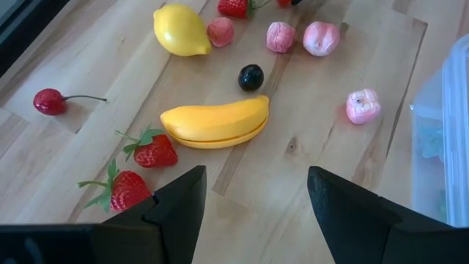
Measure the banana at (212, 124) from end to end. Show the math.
Real size ≈ 8.6 cm
Opposite edges: (166, 131), (267, 118)
Apparent size = √((267 − 166)² + (131 − 118)²) = 102 px
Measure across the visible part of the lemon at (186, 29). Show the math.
Real size ≈ 4.5 cm
Opposite edges: (156, 37), (204, 25)
Apparent size = √((204 − 156)² + (37 − 25)²) = 49 px
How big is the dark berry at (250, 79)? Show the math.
Real size ≈ 2.4 cm
Opposite edges: (250, 64), (250, 91)
Apparent size = 91 − 64 = 27 px
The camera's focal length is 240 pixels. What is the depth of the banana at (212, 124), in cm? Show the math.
Distance = focal length × real size ÷ apparent size = 240 × 8.6 ÷ 102 = 20.2 cm
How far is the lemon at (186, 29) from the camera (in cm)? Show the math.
Distance = focal length × real size ÷ apparent size = 240 × 4.5 ÷ 49 = 22.0 cm
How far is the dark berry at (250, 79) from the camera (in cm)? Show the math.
Distance = focal length × real size ÷ apparent size = 240 × 2.4 ÷ 27 = 21.3 cm
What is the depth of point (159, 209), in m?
0.065
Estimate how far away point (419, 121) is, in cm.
22.8
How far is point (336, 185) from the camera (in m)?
0.083
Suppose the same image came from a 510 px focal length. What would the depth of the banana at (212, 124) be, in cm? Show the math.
Distance = focal length × real size ÷ apparent size = 510 × 8.6 ÷ 102 = 43.0 cm
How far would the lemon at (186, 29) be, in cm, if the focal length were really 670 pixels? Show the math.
Distance = focal length × real size ÷ apparent size = 670 × 4.5 ÷ 49 = 61.5 cm
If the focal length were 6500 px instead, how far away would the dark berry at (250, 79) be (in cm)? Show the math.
Distance = focal length × real size ÷ apparent size = 6500 × 2.4 ÷ 27 = 577.8 cm
